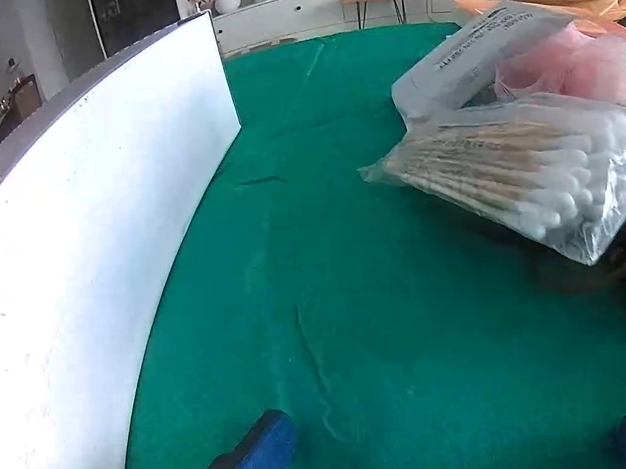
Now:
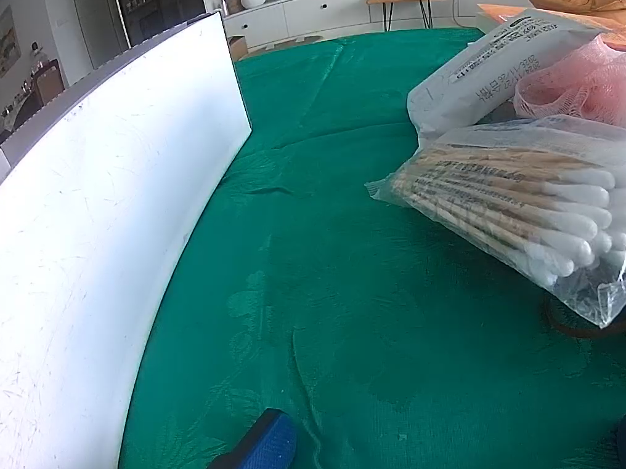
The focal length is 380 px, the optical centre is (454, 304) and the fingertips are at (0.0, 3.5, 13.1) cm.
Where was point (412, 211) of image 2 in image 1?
[406, 189]
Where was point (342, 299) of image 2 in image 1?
[343, 272]
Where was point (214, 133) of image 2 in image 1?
[206, 128]
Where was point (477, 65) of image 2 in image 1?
[458, 54]
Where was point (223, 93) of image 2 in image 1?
[213, 90]
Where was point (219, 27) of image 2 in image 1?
[208, 26]
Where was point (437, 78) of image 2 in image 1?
[420, 68]
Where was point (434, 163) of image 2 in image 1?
[423, 143]
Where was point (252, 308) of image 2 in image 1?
[255, 286]
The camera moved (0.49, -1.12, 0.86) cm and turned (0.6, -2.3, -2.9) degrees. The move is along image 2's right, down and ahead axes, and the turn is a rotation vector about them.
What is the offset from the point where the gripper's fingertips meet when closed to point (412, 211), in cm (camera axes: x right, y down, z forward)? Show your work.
In image 1: (406, 189)
Lens distortion: too large to triangulate
Estimated depth ~ 16.7 cm
Right of the camera = (x - centre x) * depth / focal length = (412 - 454) * 16.7 / 380 = -1.8 cm
Down from the camera = (y - centre y) * depth / focal length = (211 - 304) * 16.7 / 380 = -4.1 cm
Offset = (right, down, depth) - fingertips = (-1.8, -4.1, 16.7) - (0.0, 3.5, 13.1) = (-1.8, -7.6, 3.6) cm
Between the fingers? no
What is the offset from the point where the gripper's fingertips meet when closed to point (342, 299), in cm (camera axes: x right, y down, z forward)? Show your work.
In image 1: (343, 272)
Lens distortion: small
With the camera's turn undone = (343, 272) rotated by (-0.6, 2.3, 2.9) degrees = (361, 271)
Parallax in y = 271 - 299 = -28 px
Pixels from centre = 271 - 304 = -33 px
Depth = (focal length * move down - pixels from centre * move ahead) / parallax = (380 * (-1.12) - (-33) * 0.86) / (-28) = (-425.6 - (-28.38)) / (-28) = -397.22 / (-28) = 14.2 cm
Right of the camera = (x - centre x) * depth / focal length = (342 - 454) * 14.2 / 380 = -4.2 cm
Down from the camera = (y - centre y) * depth / focal length = (299 - 304) * 14.2 / 380 = -0.2 cm
Offset = (right, down, depth) - fingertips = (-4.2, -0.2, 14.2) - (0.0, 3.5, 13.1) = (-4.2, -3.7, 1.1) cm
Between the fingers? no
